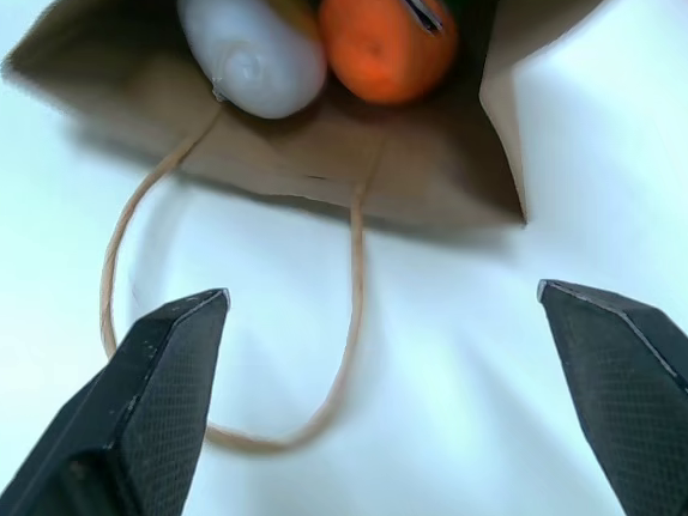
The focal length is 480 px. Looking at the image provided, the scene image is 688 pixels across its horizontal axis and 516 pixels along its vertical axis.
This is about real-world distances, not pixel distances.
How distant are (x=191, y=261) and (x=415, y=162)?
0.100 meters

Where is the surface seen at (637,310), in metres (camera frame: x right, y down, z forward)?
(0.047, 0.008, 0.075)

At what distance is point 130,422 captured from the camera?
5.9 centimetres

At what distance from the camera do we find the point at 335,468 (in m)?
0.140

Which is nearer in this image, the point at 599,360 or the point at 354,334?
the point at 599,360

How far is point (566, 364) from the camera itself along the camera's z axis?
95mm

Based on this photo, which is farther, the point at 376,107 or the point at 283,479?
the point at 376,107

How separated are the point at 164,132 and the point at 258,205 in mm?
47

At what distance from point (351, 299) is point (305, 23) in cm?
11.7

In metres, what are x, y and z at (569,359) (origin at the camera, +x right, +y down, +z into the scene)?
(0.044, 0.020, 0.092)

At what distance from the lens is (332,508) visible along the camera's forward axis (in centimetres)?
13.3

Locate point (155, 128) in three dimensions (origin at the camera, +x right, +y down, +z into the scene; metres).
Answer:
(-0.073, -0.050, 0.180)

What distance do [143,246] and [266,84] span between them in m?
0.079

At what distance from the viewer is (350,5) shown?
191 millimetres

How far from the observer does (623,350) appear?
7.3 centimetres

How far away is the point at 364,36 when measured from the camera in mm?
191

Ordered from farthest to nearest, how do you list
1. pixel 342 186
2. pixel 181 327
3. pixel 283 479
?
pixel 342 186
pixel 283 479
pixel 181 327

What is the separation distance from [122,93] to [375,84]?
10.1cm

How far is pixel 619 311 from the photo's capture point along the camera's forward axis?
75 mm

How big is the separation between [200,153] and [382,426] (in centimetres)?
12.1

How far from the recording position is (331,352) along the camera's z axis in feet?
0.537

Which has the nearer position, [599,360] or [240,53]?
[599,360]

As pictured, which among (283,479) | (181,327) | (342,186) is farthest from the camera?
(342,186)
